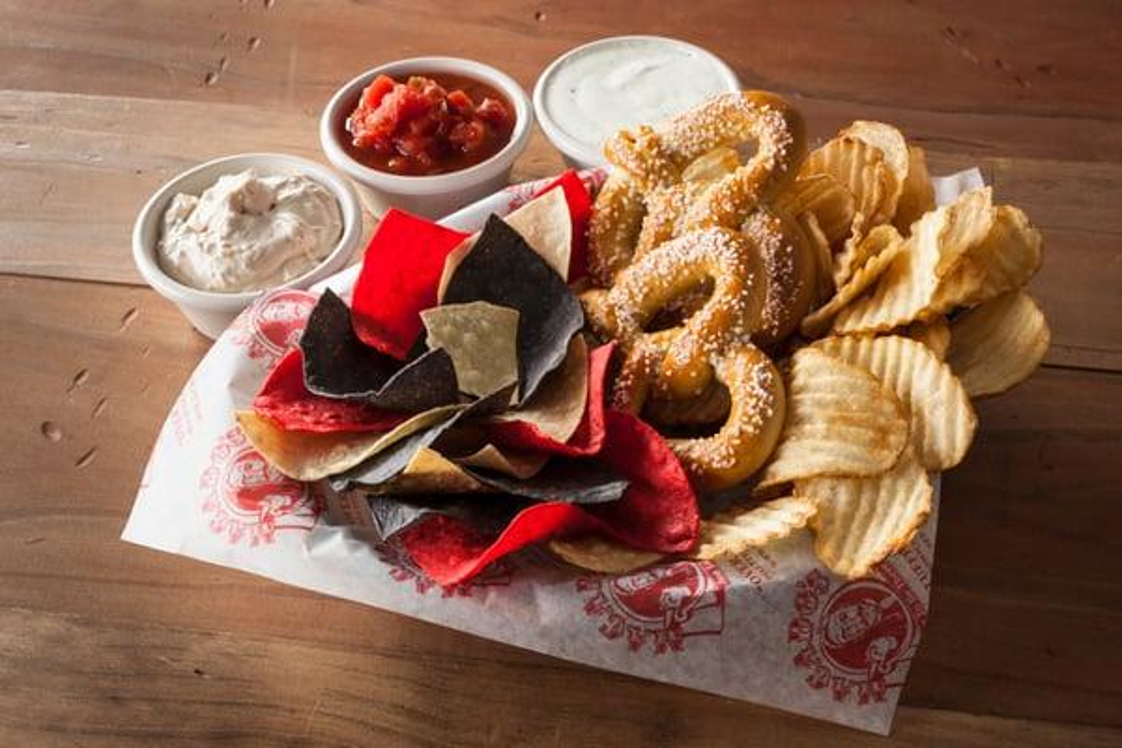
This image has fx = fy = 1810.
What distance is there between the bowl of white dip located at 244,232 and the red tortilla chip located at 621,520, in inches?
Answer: 8.1 inches
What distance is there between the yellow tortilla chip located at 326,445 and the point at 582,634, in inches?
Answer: 4.3 inches
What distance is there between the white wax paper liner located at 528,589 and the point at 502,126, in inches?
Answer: 10.2 inches
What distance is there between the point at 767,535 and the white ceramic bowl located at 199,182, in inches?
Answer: 11.8 inches
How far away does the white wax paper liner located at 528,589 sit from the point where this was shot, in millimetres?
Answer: 573 millimetres
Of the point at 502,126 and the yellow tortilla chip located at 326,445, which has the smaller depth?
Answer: the yellow tortilla chip located at 326,445
